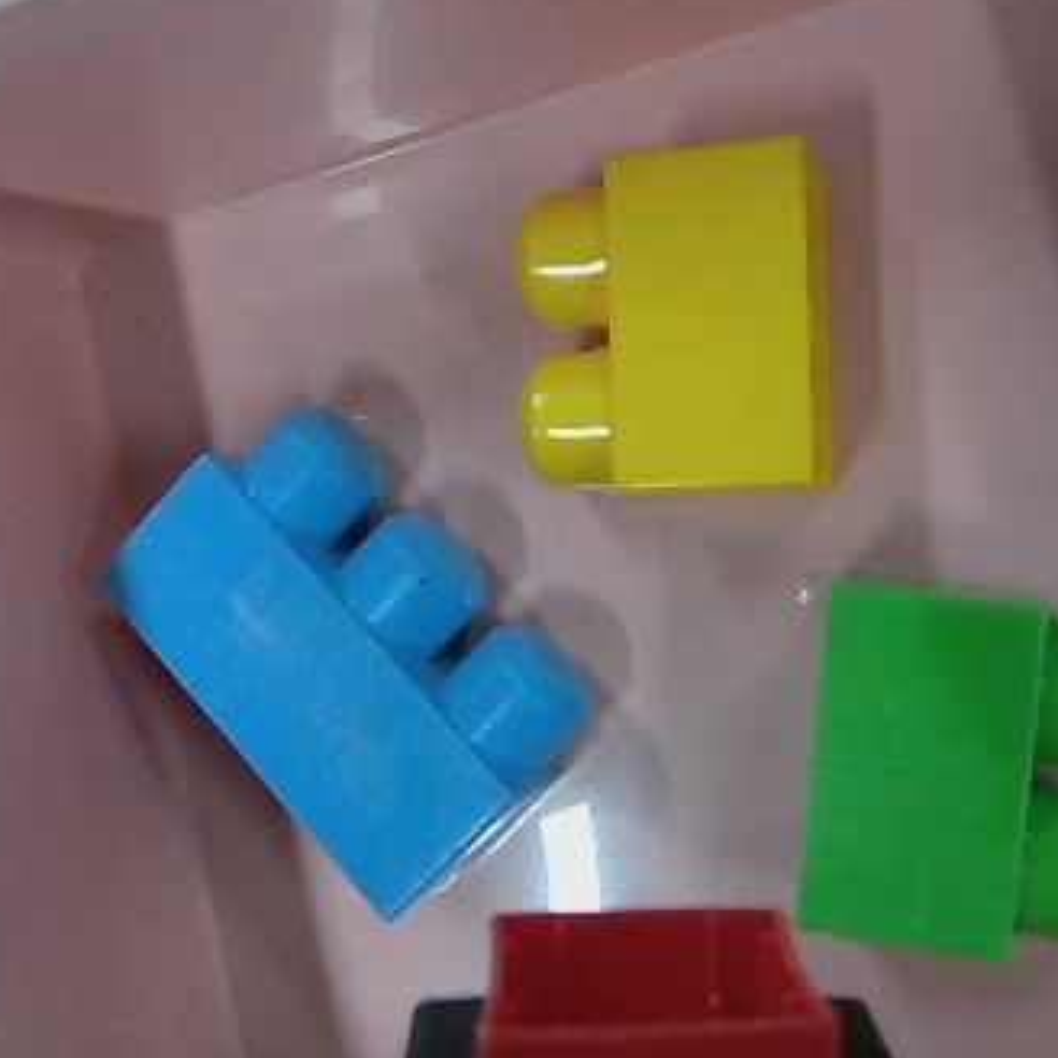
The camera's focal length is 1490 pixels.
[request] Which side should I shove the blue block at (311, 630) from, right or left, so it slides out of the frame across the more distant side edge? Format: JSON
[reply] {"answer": "left"}
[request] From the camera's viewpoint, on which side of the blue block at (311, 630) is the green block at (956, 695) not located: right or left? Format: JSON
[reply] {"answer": "left"}
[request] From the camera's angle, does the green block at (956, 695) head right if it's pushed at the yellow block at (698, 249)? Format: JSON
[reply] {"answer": "no"}
